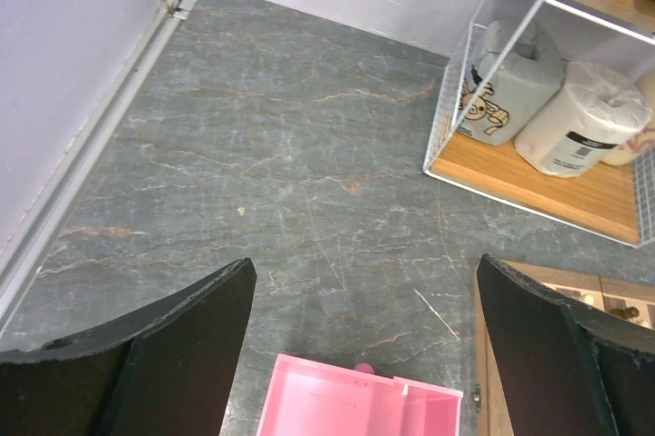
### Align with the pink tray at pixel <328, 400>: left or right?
left

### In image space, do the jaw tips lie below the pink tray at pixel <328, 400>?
no

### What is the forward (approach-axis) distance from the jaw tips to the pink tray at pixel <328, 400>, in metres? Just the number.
0.017

